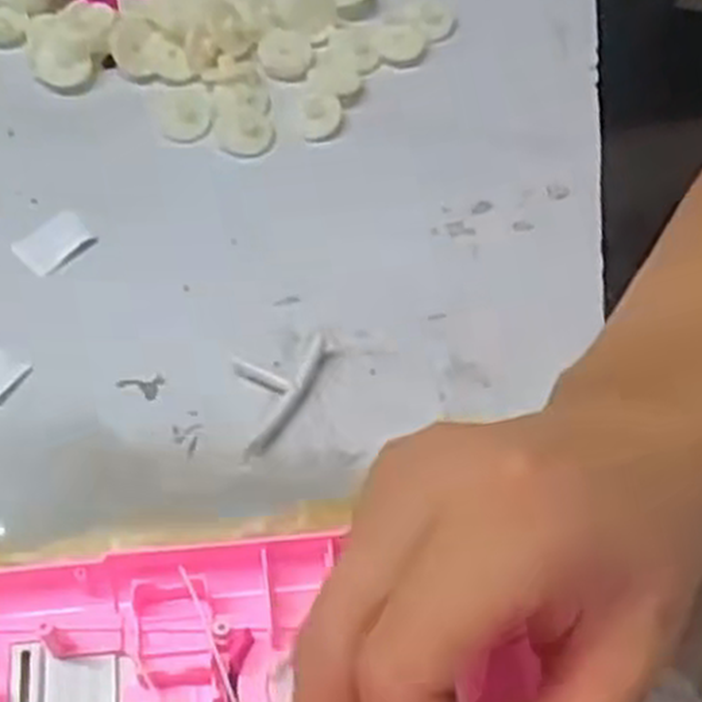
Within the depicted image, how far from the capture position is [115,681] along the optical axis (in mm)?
288

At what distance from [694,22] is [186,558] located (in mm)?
582

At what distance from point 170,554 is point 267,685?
4.7cm

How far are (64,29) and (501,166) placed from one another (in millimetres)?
195

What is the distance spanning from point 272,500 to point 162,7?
9.46 inches

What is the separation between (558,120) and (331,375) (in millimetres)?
165

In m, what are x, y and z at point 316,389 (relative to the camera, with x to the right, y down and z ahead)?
(-0.013, 0.015, 0.385)

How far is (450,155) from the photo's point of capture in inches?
17.78

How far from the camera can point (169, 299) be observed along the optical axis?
1.326 feet

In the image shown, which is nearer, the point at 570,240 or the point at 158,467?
the point at 158,467

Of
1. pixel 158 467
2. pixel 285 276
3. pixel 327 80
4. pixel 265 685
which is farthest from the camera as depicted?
pixel 327 80

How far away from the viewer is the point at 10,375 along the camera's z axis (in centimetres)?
38.2

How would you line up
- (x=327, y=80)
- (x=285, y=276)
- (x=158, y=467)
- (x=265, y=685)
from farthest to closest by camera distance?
(x=327, y=80)
(x=285, y=276)
(x=158, y=467)
(x=265, y=685)

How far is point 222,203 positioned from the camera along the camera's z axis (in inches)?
17.02

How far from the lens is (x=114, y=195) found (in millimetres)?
431

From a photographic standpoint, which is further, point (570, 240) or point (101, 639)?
point (570, 240)

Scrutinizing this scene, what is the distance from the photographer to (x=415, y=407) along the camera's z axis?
384 millimetres

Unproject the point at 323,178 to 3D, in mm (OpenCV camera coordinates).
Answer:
(-12, -70, 445)

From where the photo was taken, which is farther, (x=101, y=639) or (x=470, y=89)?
(x=470, y=89)

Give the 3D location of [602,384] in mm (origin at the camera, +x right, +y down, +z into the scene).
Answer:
(66, 9, 277)

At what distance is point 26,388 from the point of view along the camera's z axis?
379 millimetres

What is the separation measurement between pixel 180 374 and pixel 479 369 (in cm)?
11.1

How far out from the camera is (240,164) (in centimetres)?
44.6
